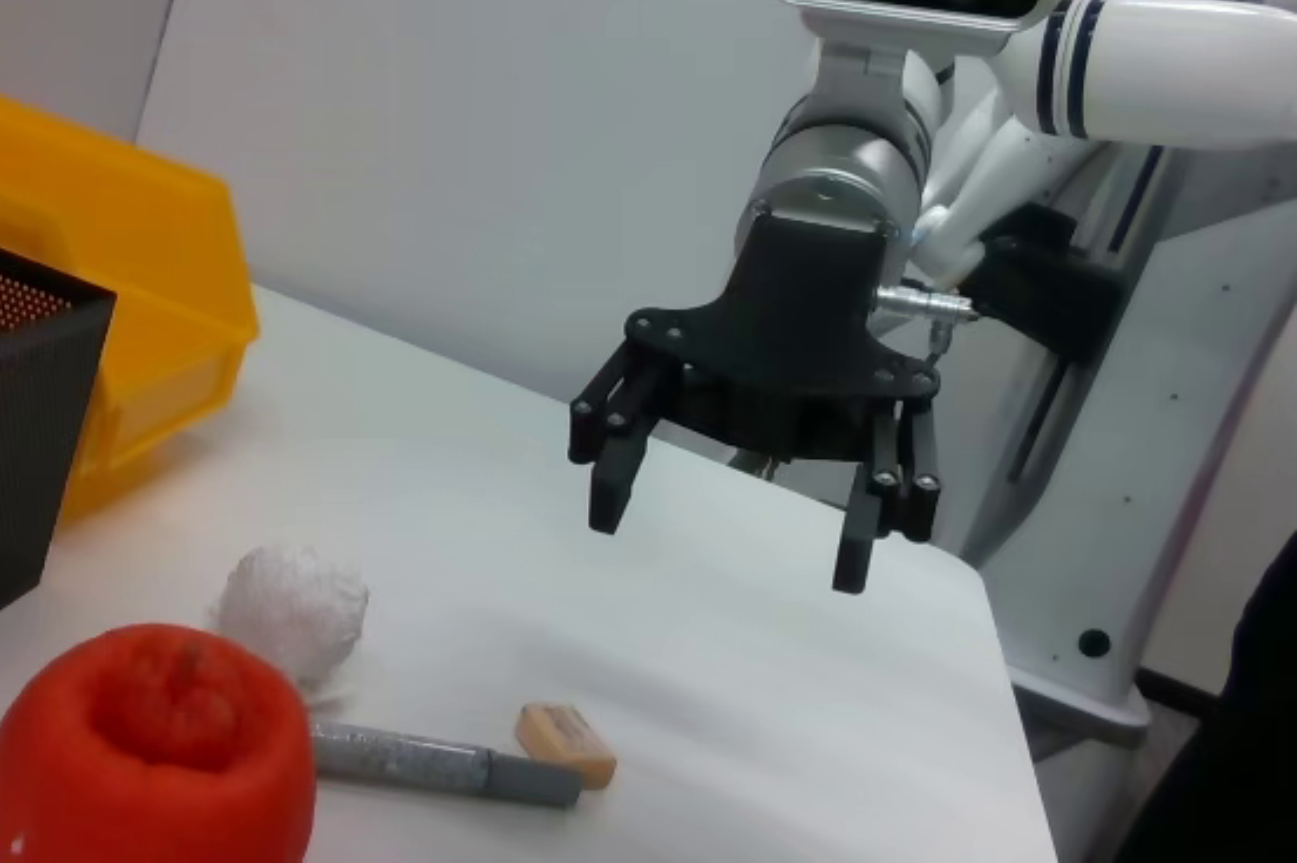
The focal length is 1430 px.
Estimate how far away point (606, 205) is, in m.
0.93
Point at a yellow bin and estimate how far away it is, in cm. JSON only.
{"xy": [116, 240], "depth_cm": 65.1}
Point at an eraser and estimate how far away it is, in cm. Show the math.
Position in the image: (554, 732)
Endpoints: (520, 713), (616, 768)
Apparent size = sqrt((616 - 520)**2 + (768 - 713)**2) = 111 px
Physical size ~ 3.8 cm
Depth = focal length * physical size / apparent size = 1430 * 3.8 / 111 = 49.0 cm
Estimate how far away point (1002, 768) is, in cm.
61.7
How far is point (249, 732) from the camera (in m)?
0.36
